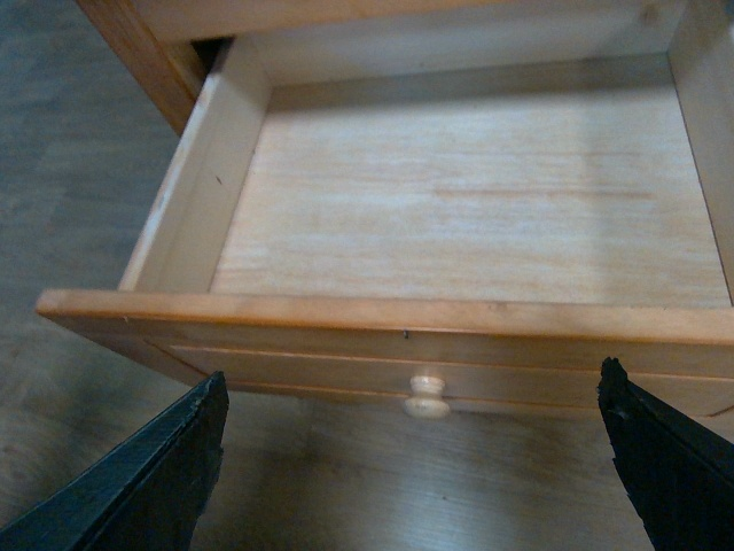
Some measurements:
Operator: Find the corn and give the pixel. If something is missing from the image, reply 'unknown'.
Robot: unknown
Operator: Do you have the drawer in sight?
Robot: Yes.
